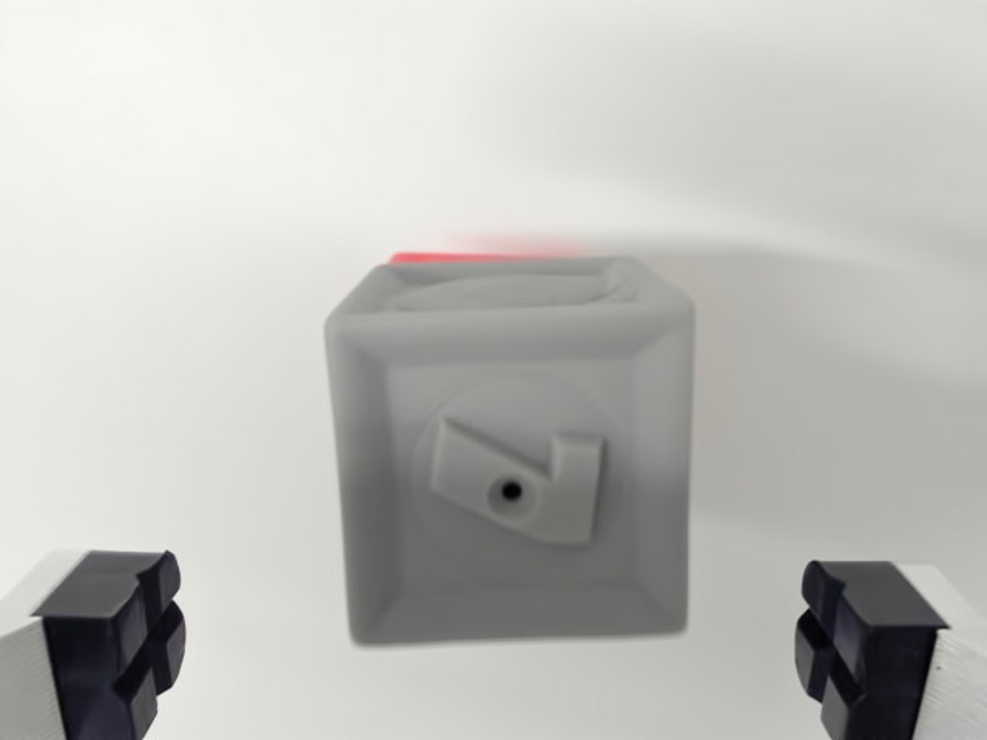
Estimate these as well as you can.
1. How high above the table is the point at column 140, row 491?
It's 0mm up.
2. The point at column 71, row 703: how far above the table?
It's 141mm up.
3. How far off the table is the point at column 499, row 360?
Its height is 106mm.
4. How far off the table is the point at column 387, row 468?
Its height is 107mm.
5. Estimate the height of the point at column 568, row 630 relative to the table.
Its height is 107mm.
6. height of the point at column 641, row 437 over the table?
Its height is 106mm.
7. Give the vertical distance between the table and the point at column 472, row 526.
It's 107mm up.
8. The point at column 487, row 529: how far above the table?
It's 107mm up.
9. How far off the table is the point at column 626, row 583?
Its height is 106mm.
